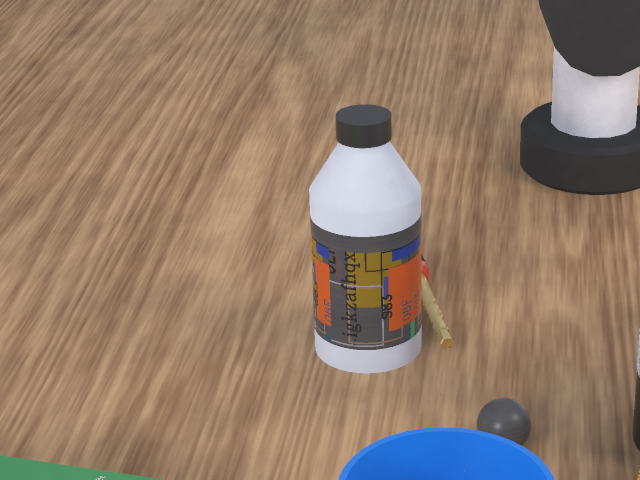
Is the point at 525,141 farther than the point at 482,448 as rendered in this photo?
Yes

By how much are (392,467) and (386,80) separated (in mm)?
652

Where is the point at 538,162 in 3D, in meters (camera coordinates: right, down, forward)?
(0.151, -0.053, 1.070)

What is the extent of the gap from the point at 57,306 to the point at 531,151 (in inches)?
13.70

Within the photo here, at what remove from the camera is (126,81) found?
4.225 feet

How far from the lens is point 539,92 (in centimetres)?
123.6

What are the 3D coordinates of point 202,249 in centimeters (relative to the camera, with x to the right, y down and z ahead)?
(-7.6, 0.6, 100.6)

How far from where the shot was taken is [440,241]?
1.006 meters

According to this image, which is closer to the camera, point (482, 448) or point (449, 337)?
point (482, 448)

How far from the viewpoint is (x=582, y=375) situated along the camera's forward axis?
2.801 feet

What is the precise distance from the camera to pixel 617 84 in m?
1.046

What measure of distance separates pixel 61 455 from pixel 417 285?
214mm

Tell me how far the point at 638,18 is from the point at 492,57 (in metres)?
0.308

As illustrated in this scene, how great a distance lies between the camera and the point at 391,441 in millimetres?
657

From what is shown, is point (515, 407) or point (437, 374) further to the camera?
point (437, 374)

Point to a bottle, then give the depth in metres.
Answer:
[366,248], 0.828 metres

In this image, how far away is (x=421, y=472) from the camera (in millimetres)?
666

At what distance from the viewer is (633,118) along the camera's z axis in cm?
106.9
